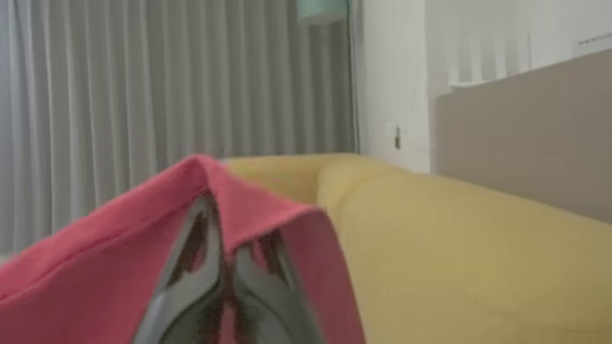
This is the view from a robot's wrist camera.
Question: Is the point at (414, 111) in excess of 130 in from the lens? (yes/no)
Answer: no

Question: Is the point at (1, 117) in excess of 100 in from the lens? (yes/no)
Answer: yes

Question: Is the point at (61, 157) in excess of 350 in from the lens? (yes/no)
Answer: no

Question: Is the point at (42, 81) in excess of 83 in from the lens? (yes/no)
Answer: yes

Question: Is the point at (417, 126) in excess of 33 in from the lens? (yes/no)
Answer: yes

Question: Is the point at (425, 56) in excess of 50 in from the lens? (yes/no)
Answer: yes

